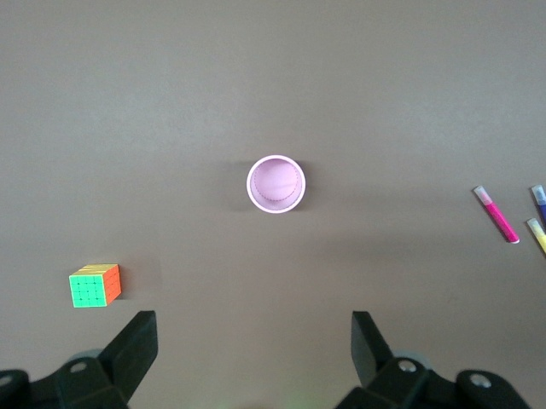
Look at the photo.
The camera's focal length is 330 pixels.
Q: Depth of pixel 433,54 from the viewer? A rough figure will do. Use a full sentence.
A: Pixel 433,54 appears at a camera distance of 57 centimetres.
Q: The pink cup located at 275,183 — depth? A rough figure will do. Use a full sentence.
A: From the lens, the pink cup located at 275,183 is about 60 centimetres away.
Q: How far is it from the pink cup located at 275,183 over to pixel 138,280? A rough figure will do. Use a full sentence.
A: Going straight from the pink cup located at 275,183 to pixel 138,280 covers 32 centimetres.
